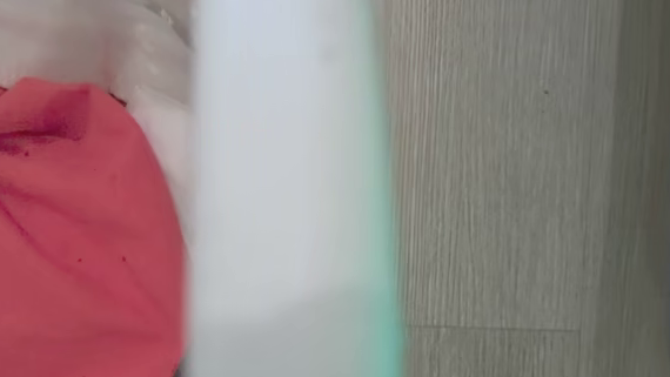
camera range to pixel (457,177)	30.2 cm
depth gap pixel (444,247) vs pixel (17,65)	16.0 cm
Euclidean pixel (656,157)–pixel (17,65)	29.0 cm
distance camera to pixel (656,157)	30.4 cm
pixel (638,148) distance from pixel (444,247)	10.7 cm
